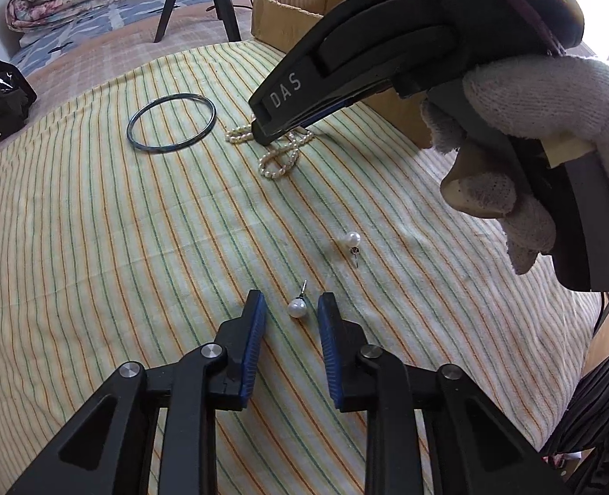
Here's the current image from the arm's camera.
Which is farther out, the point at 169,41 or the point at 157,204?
The point at 169,41.
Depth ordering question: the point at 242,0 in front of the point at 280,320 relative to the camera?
No.
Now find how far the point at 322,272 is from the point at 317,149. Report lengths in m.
0.084m.
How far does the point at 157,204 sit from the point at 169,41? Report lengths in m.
0.274m.
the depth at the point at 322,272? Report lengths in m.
0.134m.
